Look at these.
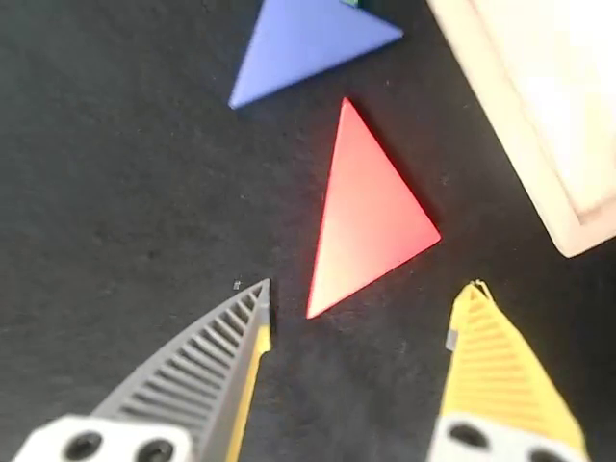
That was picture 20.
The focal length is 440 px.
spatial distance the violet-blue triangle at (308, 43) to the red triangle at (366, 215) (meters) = 0.067
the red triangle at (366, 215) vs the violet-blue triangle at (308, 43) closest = violet-blue triangle
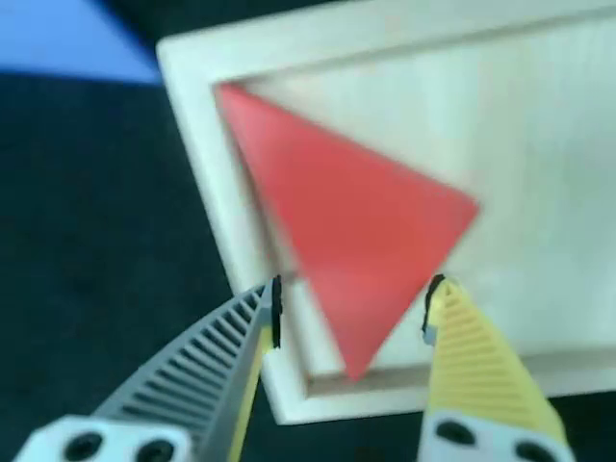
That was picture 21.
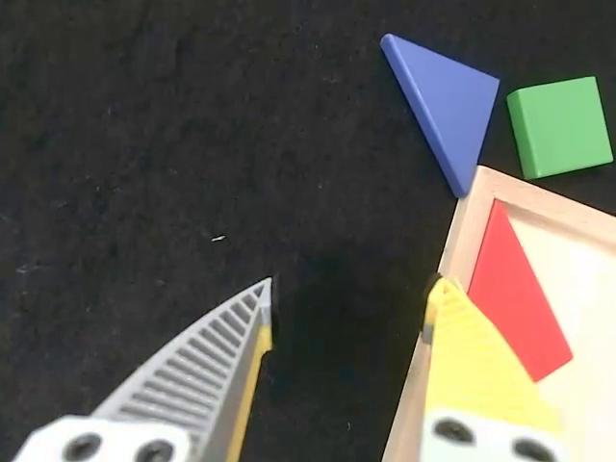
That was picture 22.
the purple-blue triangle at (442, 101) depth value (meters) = 0.164
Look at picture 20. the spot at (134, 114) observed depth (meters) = 0.165
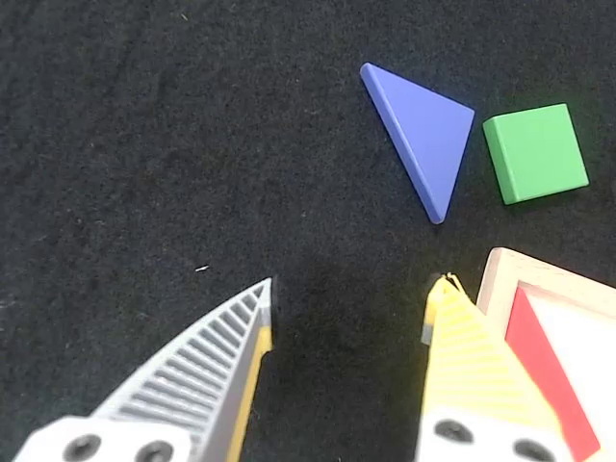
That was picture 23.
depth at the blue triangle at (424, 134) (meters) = 0.168
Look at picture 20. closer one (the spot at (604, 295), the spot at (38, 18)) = spot at (38, 18)
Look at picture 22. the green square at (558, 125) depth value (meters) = 0.168
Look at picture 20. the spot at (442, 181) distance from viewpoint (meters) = 0.167
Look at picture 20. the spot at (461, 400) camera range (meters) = 0.084
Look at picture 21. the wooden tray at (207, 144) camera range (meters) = 0.106
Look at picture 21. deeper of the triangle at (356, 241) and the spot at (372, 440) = spot at (372, 440)
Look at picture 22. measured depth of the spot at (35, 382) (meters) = 0.139
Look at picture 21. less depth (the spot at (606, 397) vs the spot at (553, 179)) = spot at (553, 179)
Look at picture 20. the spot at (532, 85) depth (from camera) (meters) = 0.153
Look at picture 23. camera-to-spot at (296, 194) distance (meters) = 0.160
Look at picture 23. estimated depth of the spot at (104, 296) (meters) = 0.143
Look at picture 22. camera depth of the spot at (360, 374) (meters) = 0.157
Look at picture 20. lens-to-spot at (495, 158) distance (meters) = 0.164
